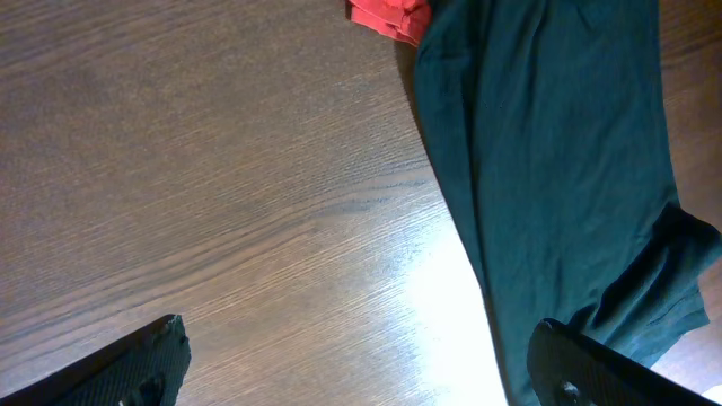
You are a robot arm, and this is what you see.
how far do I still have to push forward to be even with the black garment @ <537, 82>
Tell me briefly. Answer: Looking down the gripper's axis, the fingertips are behind the black garment @ <537, 82> by 9 in.
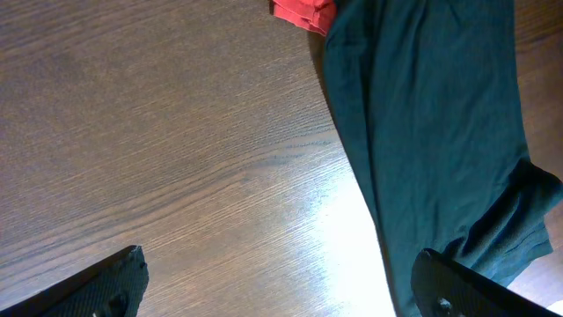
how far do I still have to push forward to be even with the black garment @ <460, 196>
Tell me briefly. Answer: Looking down the gripper's axis, the fingertips are behind the black garment @ <460, 196> by 9 in.
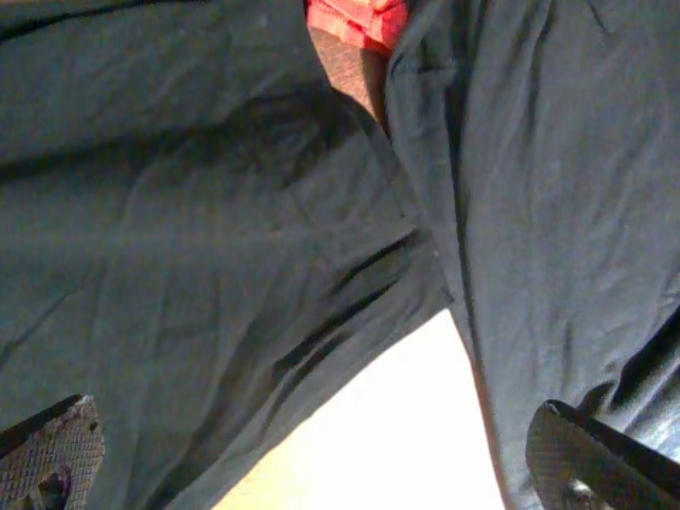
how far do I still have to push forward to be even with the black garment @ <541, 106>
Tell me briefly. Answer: Looking down the gripper's axis, the fingertips are behind the black garment @ <541, 106> by 9 in.
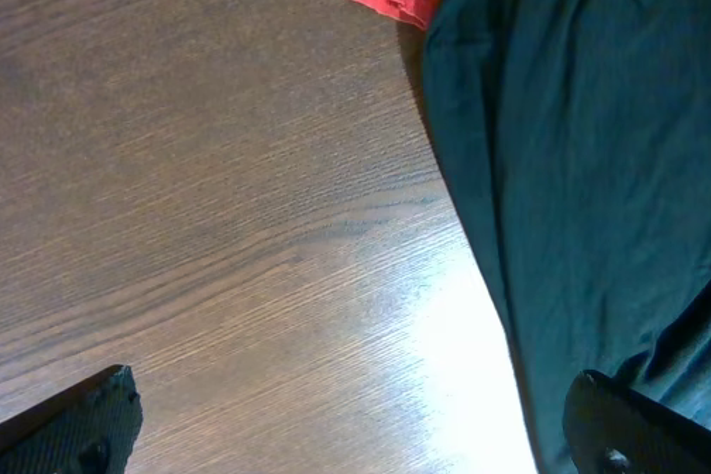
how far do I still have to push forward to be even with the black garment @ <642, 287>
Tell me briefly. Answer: Looking down the gripper's axis, the fingertips are behind the black garment @ <642, 287> by 9 in.
